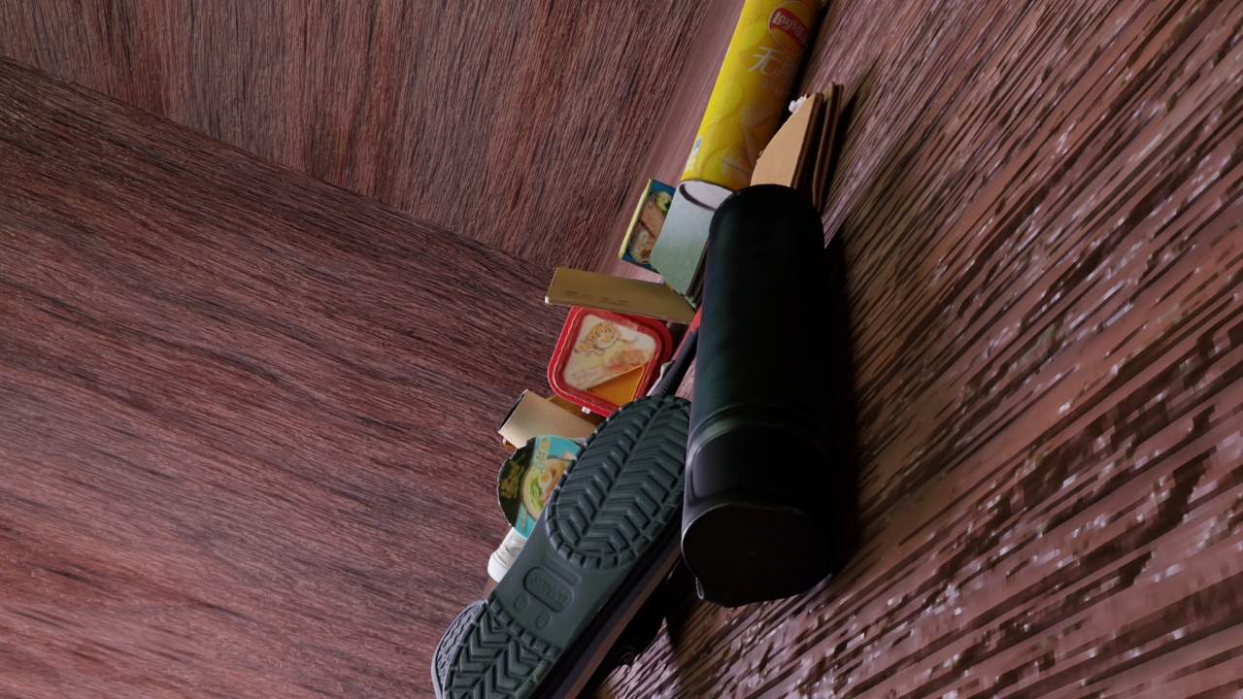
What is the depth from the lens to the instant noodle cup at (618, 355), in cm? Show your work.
Opposite edges: (558, 338), (658, 377)
Actual size parallel to the image plane ≈ 11.7 cm
Apparent size = √((658 − 558)² + (377 − 338)²) = 107 px
Focal length ≈ 890 px
Depth = focal length × actual size ÷ apparent size = 890 × 11.7 ÷ 107 = 97.3 cm
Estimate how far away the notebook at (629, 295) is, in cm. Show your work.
Opposite edges: (548, 288), (695, 311)
Actual size parallel to the image plane ≈ 15.5 cm
Apparent size = √((695 − 548)² + (311 − 288)²) = 149 px
Depth = focal length × actual size ÷ apparent size = 890 × 15.5 ÷ 149 = 92.6 cm
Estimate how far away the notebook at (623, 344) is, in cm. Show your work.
Opposite edges: (609, 275), (609, 415)
Actual size parallel to the image plane ≈ 18.0 cm
Apparent size = 415 − 275 = 140 px
Depth = focal length × actual size ÷ apparent size = 890 × 18.0 ÷ 140 = 114.4 cm
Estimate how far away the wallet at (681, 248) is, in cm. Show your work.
Opposite edges: (677, 188), (696, 307)
Actual size parallel to the image plane ≈ 12.5 cm
Apparent size = √((696 − 677)² + (307 − 188)²) = 121 px
Depth = focal length × actual size ÷ apparent size = 890 × 12.5 ÷ 121 = 91.9 cm
